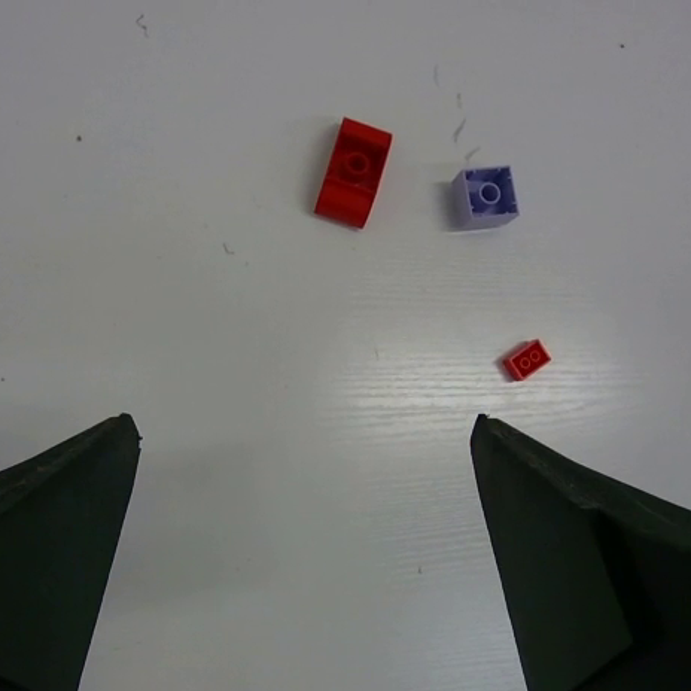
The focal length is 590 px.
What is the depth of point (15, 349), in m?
0.324
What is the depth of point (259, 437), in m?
0.337
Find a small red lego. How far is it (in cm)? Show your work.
Location: (358, 163)
Edges: (339, 221), (369, 127)
Span in pixels = sqrt((369 - 339)**2 + (221 - 127)**2) = 99 px
Real span ~ 5.7 cm
Distance from the camera = focal length * real span / span in pixels = 590 * 5.7 / 99 = 34.0 cm
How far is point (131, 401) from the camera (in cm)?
32.9
